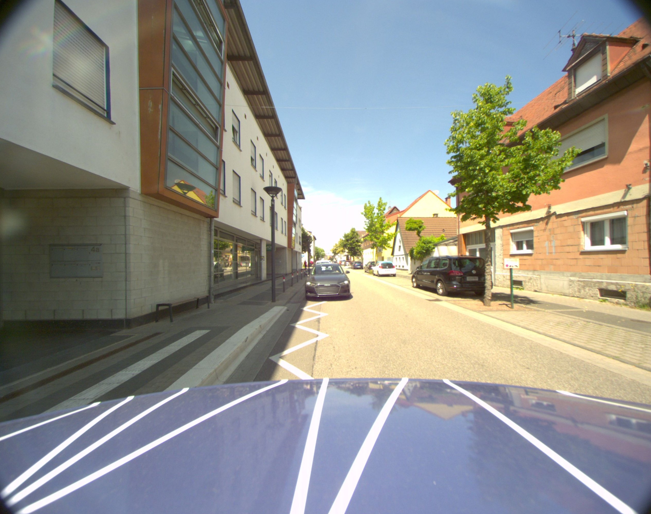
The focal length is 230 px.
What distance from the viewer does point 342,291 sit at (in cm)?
924

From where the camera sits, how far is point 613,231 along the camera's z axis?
7.88m

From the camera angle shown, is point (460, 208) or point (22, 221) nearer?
point (22, 221)

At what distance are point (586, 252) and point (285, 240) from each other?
2040cm

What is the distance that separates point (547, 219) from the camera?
9720 millimetres

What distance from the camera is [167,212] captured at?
6.27m

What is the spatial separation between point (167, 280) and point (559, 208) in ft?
45.8

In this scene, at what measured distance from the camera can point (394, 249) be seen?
3162cm

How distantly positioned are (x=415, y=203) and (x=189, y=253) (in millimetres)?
34794

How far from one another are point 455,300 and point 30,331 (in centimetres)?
1197

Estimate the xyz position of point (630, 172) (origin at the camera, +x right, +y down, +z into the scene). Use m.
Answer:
(9.24, -2.57, 7.11)

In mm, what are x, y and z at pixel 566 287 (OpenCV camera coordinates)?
(9264, 1165, 8924)

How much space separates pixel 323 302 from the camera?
9.17m

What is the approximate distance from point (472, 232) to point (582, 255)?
6.44 m

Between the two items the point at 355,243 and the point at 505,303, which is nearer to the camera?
the point at 505,303

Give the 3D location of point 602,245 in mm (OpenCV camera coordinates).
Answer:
(9716, -388, 8178)

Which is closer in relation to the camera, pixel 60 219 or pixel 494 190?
pixel 60 219

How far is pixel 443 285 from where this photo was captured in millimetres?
9579

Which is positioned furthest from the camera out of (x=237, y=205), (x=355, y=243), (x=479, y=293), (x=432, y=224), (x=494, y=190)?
(x=355, y=243)

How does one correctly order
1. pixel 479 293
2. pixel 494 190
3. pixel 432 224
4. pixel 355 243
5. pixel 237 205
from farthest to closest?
1. pixel 355 243
2. pixel 432 224
3. pixel 237 205
4. pixel 479 293
5. pixel 494 190

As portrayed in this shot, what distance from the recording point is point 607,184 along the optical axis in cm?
767

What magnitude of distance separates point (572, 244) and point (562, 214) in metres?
1.26

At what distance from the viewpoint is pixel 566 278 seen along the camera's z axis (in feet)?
29.4
